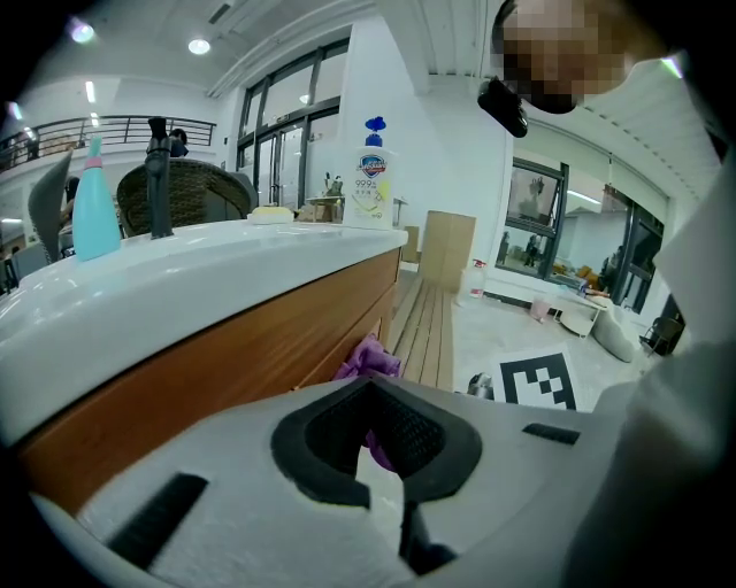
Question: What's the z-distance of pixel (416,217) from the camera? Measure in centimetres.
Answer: ~213.0 cm

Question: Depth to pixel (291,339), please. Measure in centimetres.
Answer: ~10.1 cm

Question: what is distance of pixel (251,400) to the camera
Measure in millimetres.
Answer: ~76 mm

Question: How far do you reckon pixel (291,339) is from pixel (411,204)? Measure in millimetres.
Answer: ~2392 mm

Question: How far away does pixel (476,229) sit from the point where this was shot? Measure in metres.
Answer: ~1.888 m

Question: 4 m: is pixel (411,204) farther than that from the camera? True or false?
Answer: false

